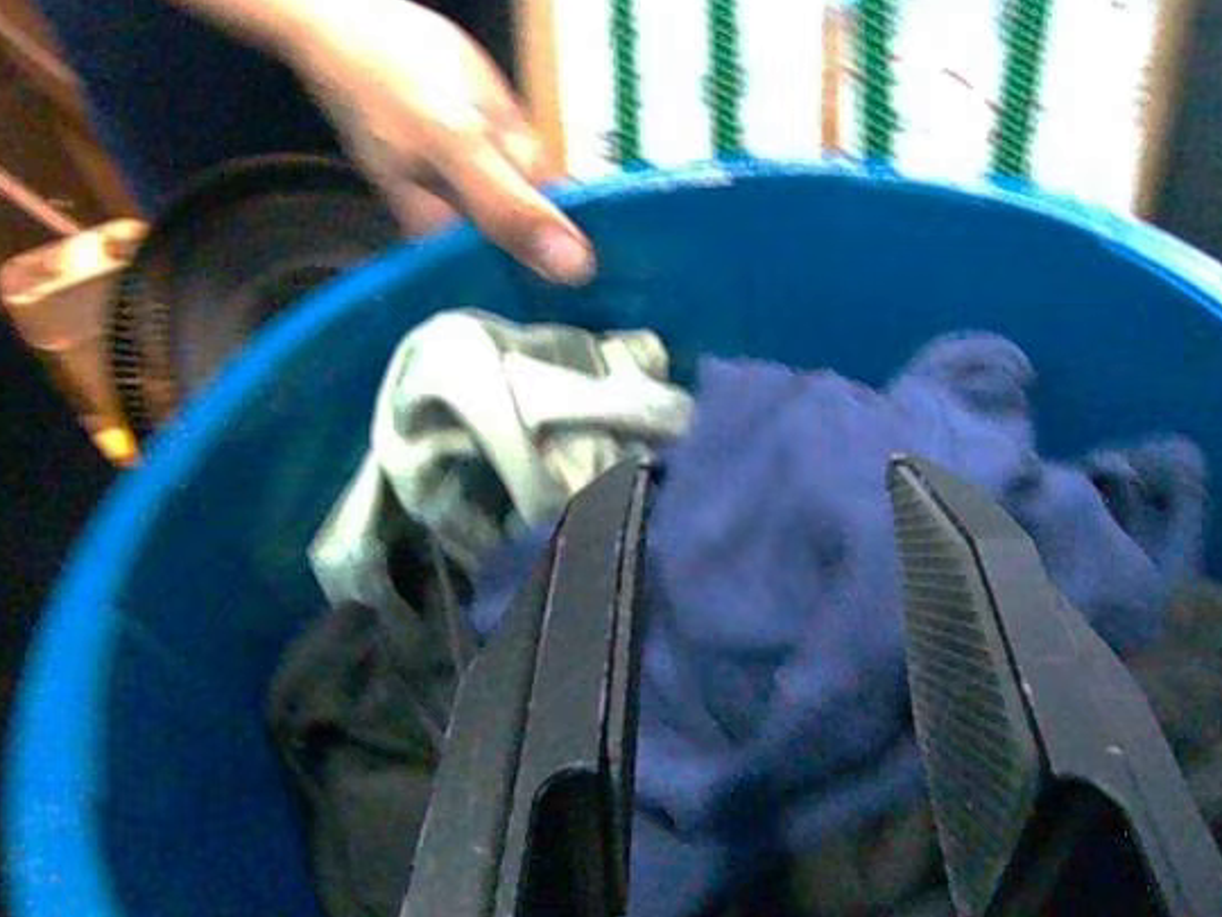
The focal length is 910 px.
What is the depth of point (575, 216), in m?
0.307
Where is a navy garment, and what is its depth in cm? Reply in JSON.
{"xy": [775, 739], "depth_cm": 15.7}
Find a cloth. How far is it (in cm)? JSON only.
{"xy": [503, 415], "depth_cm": 27.0}
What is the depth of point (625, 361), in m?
0.322
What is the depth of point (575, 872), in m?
0.068
